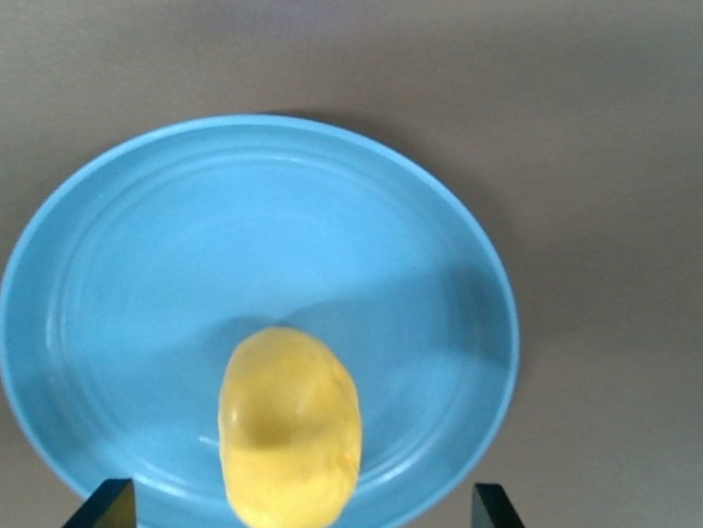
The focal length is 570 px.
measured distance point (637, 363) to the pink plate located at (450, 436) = Pink plate not found.
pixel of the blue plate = (166, 284)
